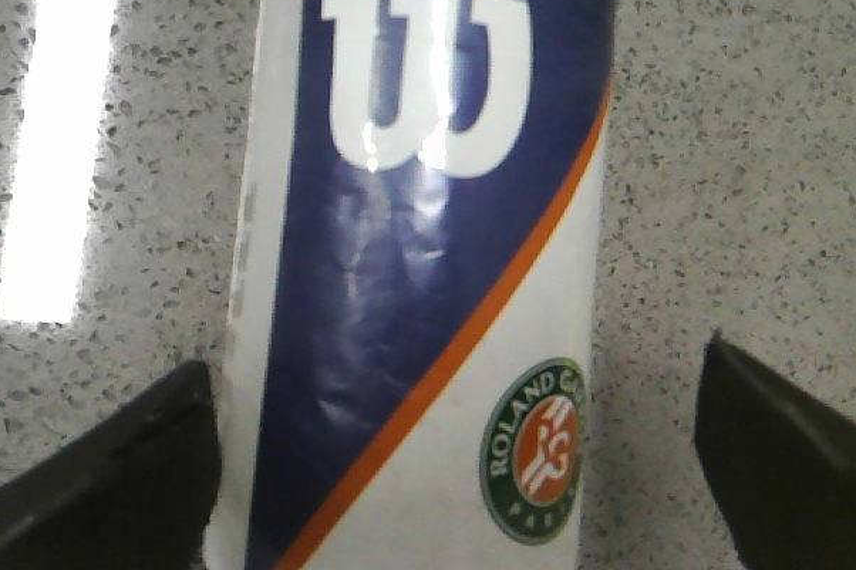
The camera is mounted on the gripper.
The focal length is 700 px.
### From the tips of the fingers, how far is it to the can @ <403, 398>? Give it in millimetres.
29 mm

